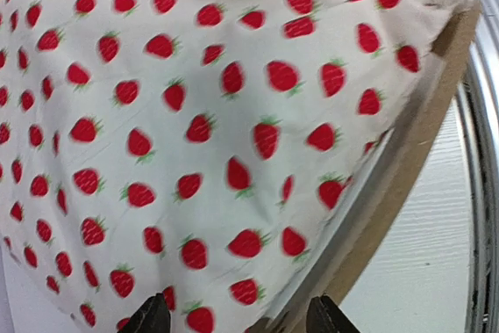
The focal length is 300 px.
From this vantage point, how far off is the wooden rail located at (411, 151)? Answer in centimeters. 14.0
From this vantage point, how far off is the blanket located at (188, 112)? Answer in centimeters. 17.7
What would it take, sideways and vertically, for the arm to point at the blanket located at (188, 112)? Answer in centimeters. left by 3.1; up by 3.8
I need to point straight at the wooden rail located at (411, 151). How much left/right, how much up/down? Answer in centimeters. right by 9.0; up by 3.1
